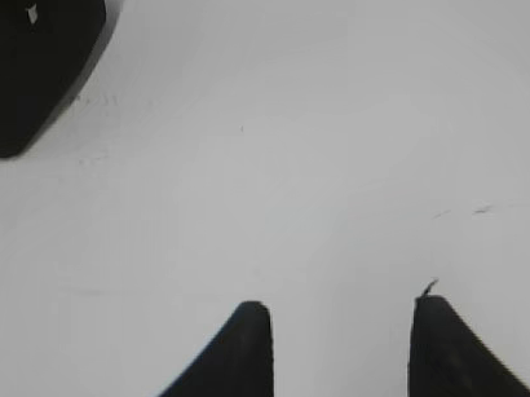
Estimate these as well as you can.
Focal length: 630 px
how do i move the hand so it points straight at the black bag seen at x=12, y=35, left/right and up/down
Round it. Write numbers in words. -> Left by eighteen centimetres, up by two centimetres
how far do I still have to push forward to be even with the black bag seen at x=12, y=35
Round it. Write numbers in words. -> Twenty-six centimetres
